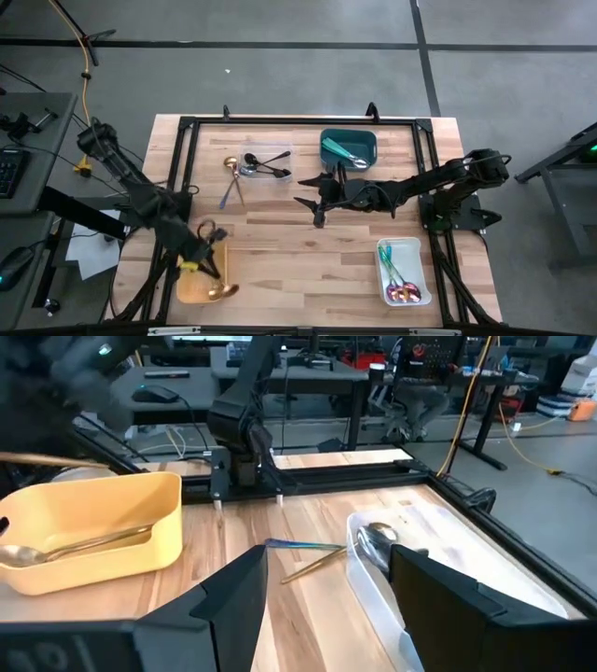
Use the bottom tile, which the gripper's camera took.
Q: Estimate the left/right move needed to align the gripper with the yellow bin at x=93, y=526.
A: Left: 31.0 centimetres.
Q: Along the approach direction, how far must the gripper still advance to reach the yellow bin at x=93, y=526?
A: 29.0 centimetres.
